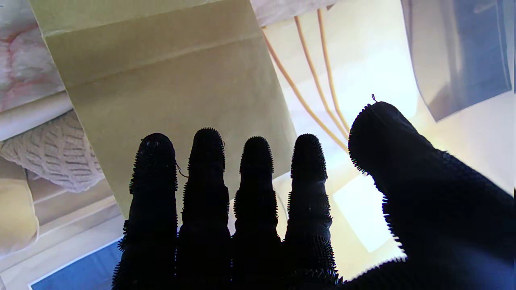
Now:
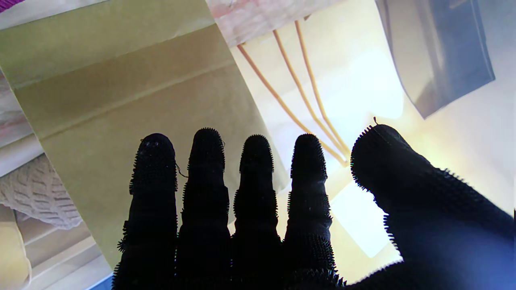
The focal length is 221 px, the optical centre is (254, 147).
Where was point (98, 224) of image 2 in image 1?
[118, 178]
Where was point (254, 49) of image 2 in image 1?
[274, 34]
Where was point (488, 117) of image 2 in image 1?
[500, 126]
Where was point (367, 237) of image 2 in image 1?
[368, 232]
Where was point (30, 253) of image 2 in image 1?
[38, 212]
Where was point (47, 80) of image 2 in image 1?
[79, 31]
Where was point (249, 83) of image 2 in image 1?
hidden
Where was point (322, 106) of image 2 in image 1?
[336, 98]
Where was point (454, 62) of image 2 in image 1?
[472, 67]
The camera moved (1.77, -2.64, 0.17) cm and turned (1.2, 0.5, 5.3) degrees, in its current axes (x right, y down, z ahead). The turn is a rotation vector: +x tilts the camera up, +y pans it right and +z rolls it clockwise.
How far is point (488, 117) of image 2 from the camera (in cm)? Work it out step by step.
Match in image 1: (500, 126)
Lens distortion: too large to triangulate
Depth by eye: about 71.0 cm
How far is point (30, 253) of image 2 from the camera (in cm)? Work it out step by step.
Match in image 1: (38, 212)
Lens distortion: too large to triangulate
Depth by eye: about 35.3 cm
